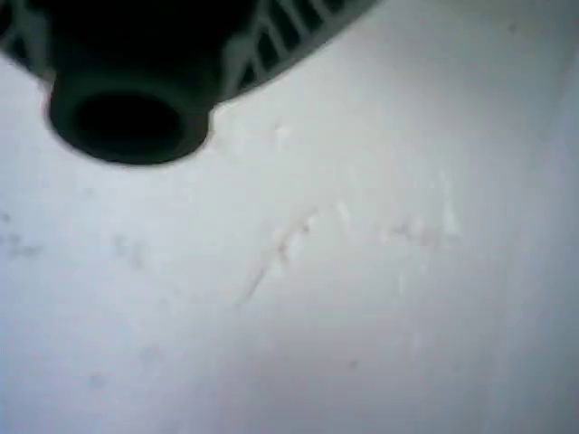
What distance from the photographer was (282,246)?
0.227 metres

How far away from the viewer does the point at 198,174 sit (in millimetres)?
216

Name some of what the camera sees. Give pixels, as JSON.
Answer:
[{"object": "black sleeve", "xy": [127, 117]}]

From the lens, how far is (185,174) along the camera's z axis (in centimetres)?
21.5

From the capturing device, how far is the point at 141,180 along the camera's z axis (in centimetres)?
21.3
